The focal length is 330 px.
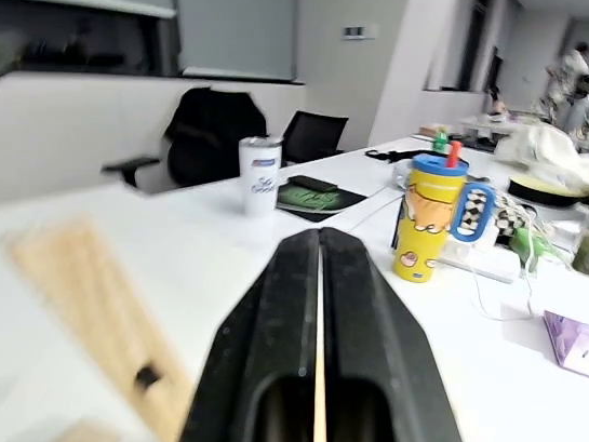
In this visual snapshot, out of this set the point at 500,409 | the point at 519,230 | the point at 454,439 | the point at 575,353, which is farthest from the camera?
the point at 519,230

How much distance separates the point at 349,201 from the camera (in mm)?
831

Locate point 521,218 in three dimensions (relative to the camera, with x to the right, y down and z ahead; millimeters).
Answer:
(459, -4, 643)

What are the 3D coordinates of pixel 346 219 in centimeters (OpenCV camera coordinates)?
(11.8, -0.3, 73.5)

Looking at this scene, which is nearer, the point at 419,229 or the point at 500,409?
the point at 500,409

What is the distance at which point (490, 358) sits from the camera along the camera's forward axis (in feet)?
1.286

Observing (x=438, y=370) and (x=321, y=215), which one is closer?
(x=438, y=370)

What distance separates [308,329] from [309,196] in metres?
0.796

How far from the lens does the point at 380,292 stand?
66mm

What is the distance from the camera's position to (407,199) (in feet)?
1.660

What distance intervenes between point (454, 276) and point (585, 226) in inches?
10.82

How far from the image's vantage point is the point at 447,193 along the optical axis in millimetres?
471

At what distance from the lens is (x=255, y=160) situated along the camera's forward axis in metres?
0.692

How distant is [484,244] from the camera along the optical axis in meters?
0.611

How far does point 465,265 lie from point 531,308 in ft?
0.407

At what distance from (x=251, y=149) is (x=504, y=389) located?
0.571 metres

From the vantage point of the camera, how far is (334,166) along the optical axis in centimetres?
110.9

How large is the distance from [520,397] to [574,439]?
5.5 centimetres

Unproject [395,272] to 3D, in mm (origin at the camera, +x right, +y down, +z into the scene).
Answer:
(173, 89, 555)

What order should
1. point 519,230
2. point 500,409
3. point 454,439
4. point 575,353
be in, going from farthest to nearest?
point 519,230, point 575,353, point 500,409, point 454,439

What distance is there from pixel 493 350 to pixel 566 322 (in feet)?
0.340

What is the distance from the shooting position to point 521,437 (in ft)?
0.991

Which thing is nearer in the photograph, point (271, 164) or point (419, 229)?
point (419, 229)
